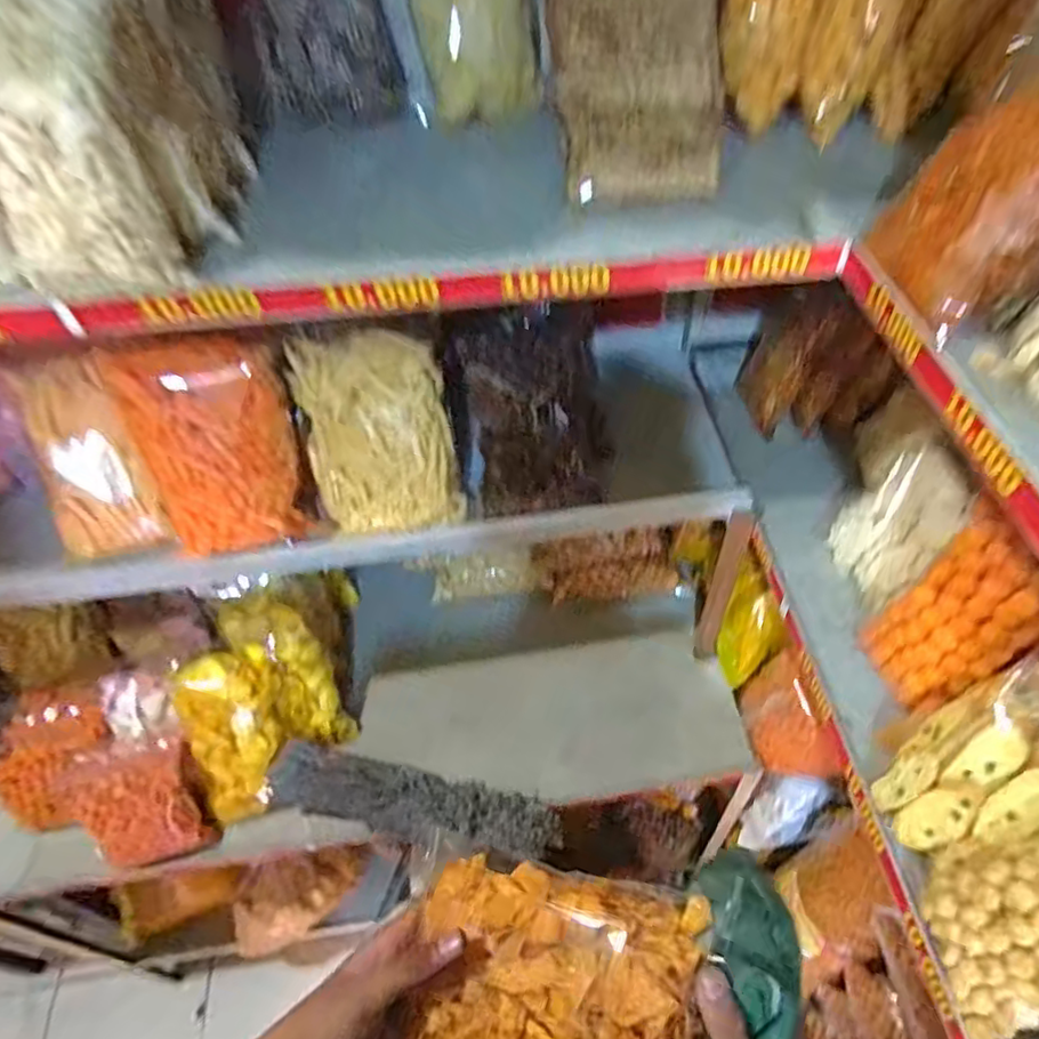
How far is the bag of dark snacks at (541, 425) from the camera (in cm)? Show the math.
Opposite edges: (518, 308), (550, 511)
Actual size ≈ 24.1 cm
Size in the image = √((550 − 518)² + (511 − 308)²) = 206 px
Focal length ≈ 700 px
Depth = focal length × actual size ÷ size in the image = 700 × 24.1 ÷ 206 = 81.9 cm
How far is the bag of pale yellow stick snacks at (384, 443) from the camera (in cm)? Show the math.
Opposite edges: (353, 328), (392, 532)
Actual size ≈ 23.4 cm
Size in the image = √((392 − 353)² + (532 − 328)²) = 208 px
Depth = focal length × actual size ÷ size in the image = 700 × 23.4 ÷ 208 = 78.7 cm
